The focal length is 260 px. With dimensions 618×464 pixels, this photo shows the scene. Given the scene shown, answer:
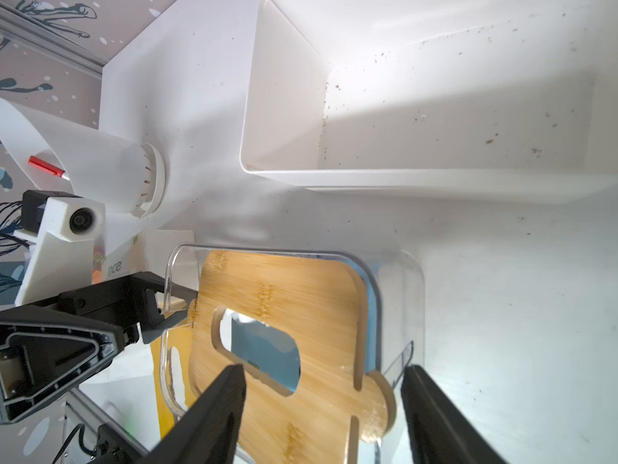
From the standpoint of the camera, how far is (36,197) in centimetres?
21.3

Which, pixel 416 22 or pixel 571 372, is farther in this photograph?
pixel 416 22

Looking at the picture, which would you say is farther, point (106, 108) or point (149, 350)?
point (106, 108)

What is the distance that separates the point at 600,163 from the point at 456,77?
10.8 cm

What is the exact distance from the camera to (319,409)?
0.425 feet

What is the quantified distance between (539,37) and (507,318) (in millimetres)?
180

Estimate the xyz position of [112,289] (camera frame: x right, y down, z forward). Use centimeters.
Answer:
(-18.3, 5.0, 25.4)

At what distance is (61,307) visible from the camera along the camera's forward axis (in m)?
0.22

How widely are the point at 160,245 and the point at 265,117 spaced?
0.759ft

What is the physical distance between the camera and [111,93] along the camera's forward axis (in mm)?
612

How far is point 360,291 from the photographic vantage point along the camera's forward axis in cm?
12.5

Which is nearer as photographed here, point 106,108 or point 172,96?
point 172,96

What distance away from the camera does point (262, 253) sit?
0.17 meters

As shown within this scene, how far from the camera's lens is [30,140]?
0.39 metres

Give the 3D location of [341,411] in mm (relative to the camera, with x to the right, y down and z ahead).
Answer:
(16, 78, 122)

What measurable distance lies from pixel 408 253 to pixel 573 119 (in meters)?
0.13

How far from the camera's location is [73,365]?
7.47 inches

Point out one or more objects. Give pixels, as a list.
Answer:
- tissue paper (265, 353)
